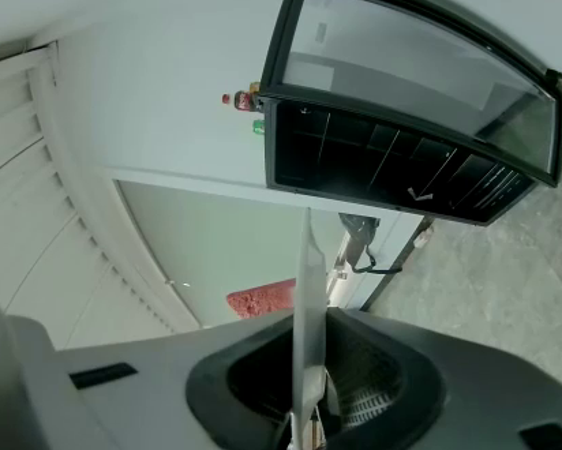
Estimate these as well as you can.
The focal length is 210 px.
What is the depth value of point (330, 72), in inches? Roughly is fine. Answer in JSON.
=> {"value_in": 17}
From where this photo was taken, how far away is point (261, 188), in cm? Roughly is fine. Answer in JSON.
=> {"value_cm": 129}
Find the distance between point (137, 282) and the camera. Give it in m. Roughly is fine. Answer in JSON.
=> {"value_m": 2.54}
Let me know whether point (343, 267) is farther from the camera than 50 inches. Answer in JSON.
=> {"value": true}
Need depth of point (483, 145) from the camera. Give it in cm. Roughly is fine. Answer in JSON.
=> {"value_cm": 38}
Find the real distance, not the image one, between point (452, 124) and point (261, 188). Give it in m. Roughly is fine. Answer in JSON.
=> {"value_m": 1.06}
